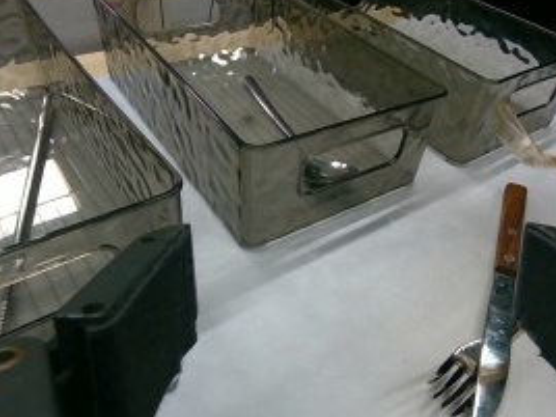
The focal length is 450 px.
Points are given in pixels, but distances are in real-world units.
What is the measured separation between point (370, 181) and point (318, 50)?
0.15 m

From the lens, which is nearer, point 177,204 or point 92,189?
point 177,204

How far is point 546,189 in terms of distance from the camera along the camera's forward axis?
343 millimetres

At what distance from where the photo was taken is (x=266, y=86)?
0.43 metres

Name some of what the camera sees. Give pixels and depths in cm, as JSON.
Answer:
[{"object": "wooden-handled knife", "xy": [509, 227], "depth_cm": 29.1}]

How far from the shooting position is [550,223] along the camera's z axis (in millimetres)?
313

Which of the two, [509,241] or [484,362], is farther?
[509,241]

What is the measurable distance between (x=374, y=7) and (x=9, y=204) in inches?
18.34

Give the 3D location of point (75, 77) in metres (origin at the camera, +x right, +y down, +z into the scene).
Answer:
(-0.123, -0.080, 0.289)

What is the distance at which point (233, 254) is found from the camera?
274 millimetres

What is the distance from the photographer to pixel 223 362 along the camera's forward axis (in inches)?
8.71

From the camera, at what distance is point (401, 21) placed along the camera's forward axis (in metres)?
0.54

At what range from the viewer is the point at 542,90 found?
1.185 feet

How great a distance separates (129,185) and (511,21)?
1.275 ft

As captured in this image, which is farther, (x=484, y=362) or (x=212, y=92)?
(x=212, y=92)

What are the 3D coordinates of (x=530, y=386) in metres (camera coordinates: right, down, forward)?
(0.129, 0.092, 0.216)

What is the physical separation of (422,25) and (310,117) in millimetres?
230

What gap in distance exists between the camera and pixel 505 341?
229 mm
